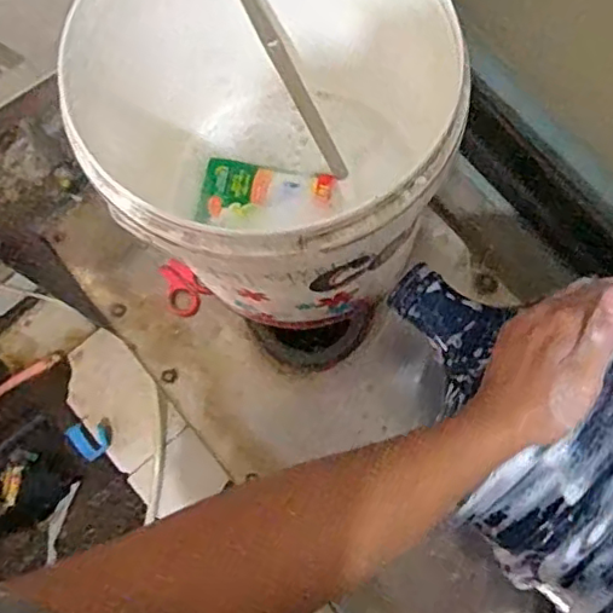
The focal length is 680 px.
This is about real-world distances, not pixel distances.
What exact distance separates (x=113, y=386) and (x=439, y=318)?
987 millimetres

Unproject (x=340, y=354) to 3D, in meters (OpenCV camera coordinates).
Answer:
(0.045, 0.053, 0.762)

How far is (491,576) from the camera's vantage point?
27.09 inches

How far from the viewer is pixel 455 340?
58.8 centimetres

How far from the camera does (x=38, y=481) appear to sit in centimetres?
158.7

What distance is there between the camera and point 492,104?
0.70 metres

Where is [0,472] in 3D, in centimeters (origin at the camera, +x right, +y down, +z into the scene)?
(-61.6, 34.1, 156.1)

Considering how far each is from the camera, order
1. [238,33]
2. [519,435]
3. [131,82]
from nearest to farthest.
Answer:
[519,435], [131,82], [238,33]

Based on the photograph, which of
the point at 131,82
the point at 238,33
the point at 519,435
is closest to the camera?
the point at 519,435

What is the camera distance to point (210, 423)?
2.491 feet

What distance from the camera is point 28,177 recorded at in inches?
49.54

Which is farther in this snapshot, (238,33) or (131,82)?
(238,33)

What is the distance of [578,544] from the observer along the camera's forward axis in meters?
0.47

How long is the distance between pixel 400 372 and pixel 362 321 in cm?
7.2

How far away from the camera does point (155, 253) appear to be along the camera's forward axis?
0.79 meters

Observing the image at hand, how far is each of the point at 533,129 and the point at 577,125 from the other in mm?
49

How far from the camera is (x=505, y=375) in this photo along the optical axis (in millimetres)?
449

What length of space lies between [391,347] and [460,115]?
0.32m

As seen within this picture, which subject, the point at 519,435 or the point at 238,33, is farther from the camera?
the point at 238,33

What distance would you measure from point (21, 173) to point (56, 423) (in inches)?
22.51

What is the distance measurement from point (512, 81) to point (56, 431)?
1255 mm

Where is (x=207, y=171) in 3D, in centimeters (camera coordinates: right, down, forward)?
(-10.1, -15.0, 76.8)
